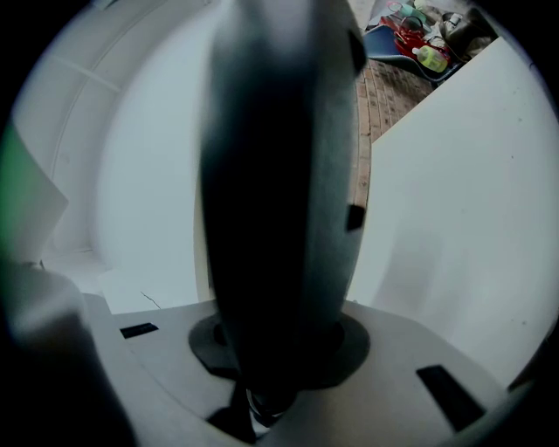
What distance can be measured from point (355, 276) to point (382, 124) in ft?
2.889

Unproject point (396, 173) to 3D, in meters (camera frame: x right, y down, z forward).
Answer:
(0.444, -0.200, 0.397)

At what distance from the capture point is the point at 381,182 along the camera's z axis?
494mm

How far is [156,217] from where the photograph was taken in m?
0.530

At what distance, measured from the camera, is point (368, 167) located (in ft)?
1.925

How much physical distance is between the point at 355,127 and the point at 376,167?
0.261 meters

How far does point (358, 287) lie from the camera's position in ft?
1.867

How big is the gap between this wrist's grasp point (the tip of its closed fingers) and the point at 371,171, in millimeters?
737

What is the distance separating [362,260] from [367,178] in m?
0.414

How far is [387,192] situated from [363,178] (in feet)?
0.583

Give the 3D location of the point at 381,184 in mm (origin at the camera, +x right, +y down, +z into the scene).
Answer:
(442, -181, 495)

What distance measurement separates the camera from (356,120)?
0.565m

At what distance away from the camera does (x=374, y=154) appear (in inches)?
21.44

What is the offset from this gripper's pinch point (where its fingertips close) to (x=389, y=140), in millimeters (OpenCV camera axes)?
(470, -420, 314)

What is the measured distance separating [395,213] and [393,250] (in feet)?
0.444

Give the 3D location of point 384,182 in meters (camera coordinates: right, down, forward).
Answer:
(0.440, -0.181, 0.470)

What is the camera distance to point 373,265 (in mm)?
493

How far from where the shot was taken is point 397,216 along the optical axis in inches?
15.40

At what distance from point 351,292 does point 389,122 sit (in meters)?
1.012

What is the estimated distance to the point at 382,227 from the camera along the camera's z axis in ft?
1.553
